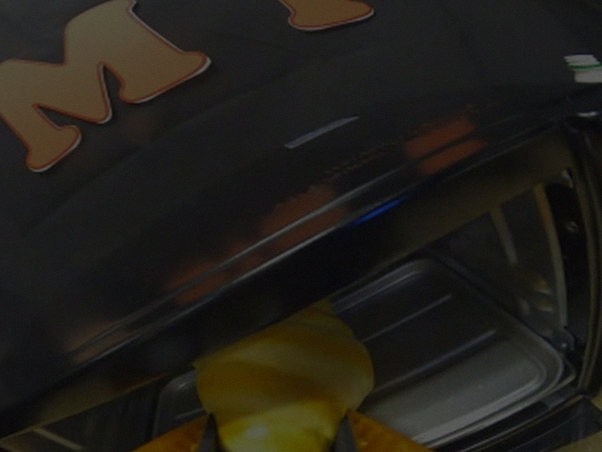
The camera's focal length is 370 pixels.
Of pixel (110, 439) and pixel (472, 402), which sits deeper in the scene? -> pixel (110, 439)
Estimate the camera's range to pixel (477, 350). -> 17.3 centimeters
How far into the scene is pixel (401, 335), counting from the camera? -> 20.8 centimeters
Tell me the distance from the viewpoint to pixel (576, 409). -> 13.8 centimeters
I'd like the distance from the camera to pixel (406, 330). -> 21.0 centimeters
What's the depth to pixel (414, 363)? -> 18.7 centimeters
